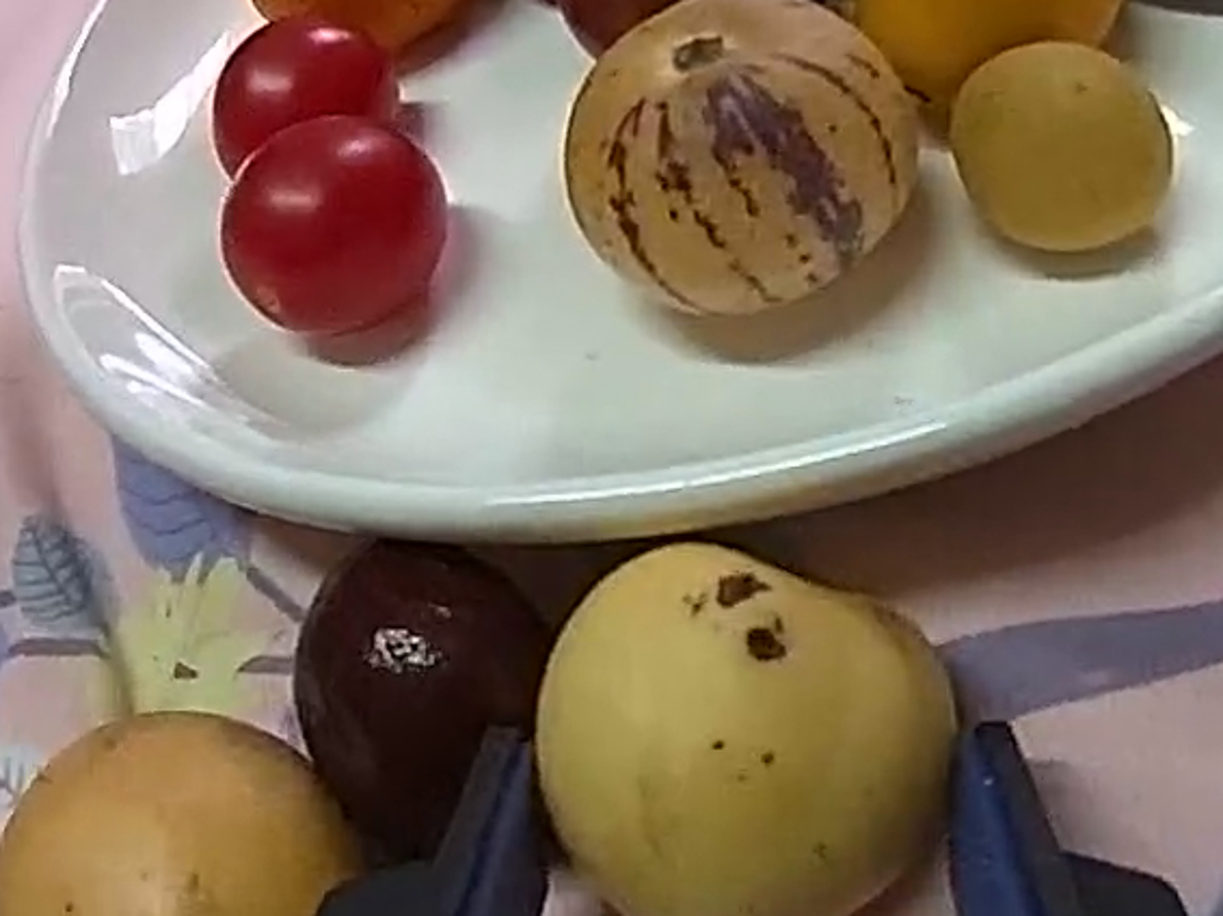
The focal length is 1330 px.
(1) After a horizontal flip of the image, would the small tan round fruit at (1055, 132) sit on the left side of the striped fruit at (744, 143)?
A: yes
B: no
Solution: A
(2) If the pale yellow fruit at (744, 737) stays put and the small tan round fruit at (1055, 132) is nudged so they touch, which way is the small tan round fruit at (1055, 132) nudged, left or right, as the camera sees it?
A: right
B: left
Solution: B
